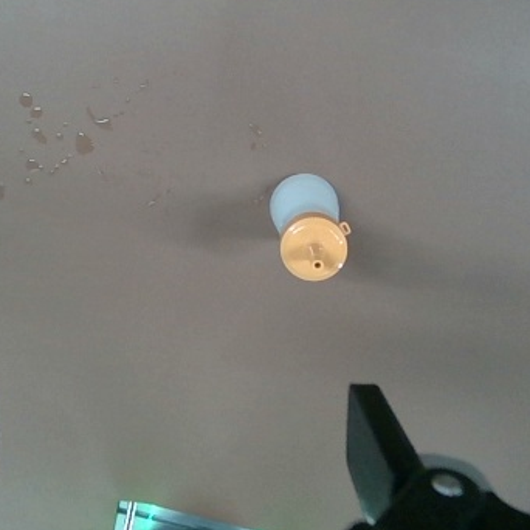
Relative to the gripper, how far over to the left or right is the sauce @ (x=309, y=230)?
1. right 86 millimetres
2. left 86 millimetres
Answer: 1
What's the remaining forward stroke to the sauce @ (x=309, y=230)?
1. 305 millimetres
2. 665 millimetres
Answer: 1
